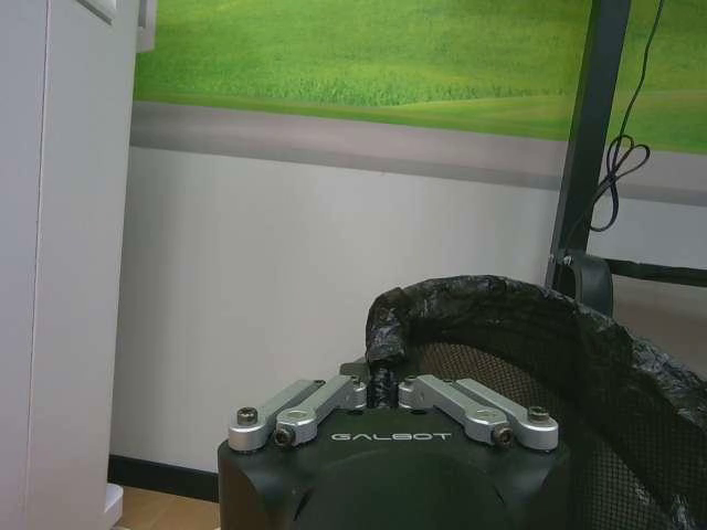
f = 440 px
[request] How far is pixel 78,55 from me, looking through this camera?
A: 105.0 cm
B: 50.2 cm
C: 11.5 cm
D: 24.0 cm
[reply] B: 50.2 cm
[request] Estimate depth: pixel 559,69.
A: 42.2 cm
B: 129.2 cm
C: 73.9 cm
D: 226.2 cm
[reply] C: 73.9 cm
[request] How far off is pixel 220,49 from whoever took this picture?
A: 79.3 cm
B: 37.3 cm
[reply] A: 79.3 cm
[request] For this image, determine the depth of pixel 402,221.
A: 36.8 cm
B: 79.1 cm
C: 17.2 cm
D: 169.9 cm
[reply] B: 79.1 cm
